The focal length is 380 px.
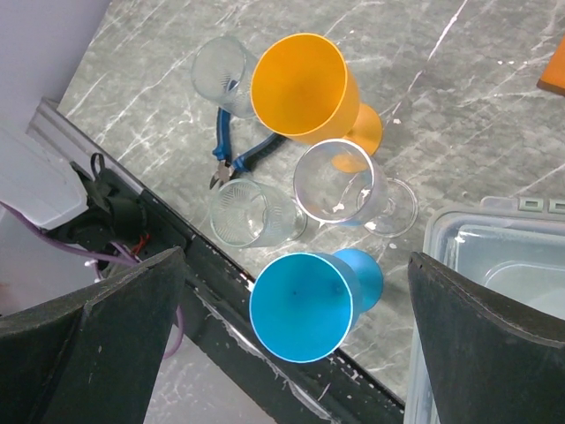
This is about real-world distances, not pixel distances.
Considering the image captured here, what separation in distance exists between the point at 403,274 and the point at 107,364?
368 millimetres

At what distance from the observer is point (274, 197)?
386 mm

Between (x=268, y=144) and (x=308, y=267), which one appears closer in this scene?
(x=308, y=267)

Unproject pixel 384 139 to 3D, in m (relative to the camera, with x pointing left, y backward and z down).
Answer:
(-0.118, -0.436, -0.084)

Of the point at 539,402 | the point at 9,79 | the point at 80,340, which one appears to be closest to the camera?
the point at 539,402

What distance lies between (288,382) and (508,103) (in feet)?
1.314

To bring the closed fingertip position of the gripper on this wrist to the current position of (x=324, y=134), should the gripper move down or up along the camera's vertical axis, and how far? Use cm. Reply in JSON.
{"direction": "up", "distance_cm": 8.1}

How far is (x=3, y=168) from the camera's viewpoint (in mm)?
349

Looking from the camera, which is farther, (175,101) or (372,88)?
(175,101)

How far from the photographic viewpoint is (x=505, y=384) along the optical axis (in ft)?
0.237

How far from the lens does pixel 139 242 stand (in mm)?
560

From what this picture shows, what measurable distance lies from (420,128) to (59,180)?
1.276 ft

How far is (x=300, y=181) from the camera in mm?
252

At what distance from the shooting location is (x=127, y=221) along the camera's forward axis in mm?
528

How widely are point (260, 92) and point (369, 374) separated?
32.4cm

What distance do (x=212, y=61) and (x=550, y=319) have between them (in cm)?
40.0

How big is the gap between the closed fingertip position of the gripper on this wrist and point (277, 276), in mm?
180

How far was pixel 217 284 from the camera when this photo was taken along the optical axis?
51.7 cm

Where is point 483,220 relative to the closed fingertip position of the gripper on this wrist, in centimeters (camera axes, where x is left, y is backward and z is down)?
(-15.0, -13.5, -1.1)

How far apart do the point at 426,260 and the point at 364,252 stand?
0.316 m

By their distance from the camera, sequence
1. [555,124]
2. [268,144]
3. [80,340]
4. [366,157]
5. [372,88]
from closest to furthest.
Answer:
[80,340] → [366,157] → [555,124] → [372,88] → [268,144]

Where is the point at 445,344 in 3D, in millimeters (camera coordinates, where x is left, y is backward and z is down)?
(-46, -105, 37)

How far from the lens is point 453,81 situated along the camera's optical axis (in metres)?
0.408

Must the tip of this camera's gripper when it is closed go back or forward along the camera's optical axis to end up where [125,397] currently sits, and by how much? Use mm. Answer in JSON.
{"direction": "back", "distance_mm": 43}

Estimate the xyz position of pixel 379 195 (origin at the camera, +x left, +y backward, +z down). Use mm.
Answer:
(-65, -253, -11)

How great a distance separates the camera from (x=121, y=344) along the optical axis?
0.340ft
